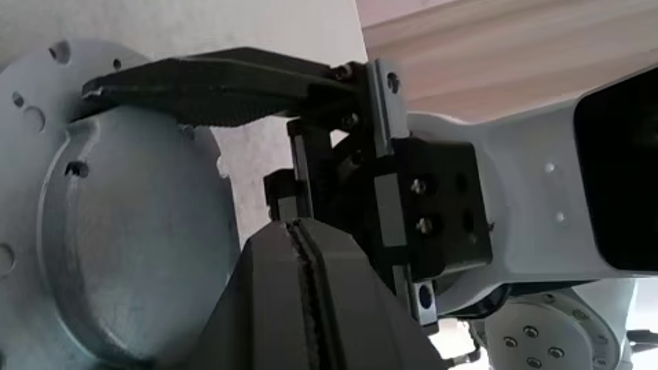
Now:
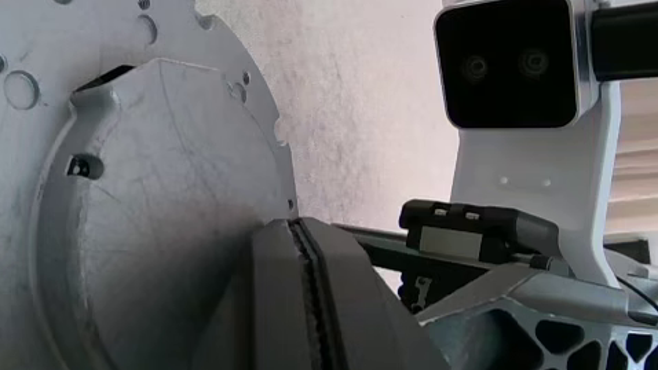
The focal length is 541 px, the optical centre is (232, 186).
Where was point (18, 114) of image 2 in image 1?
moved
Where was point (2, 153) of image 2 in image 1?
moved
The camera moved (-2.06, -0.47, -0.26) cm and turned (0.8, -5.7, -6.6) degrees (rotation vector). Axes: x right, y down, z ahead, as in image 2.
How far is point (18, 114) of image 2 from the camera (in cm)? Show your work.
Match in image 1: it moved, so can't triangulate
Estimated depth ≈ 8.1 cm
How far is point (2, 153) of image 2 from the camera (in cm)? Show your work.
Match in image 1: it moved, so can't triangulate
Estimated depth ≈ 7.8 cm
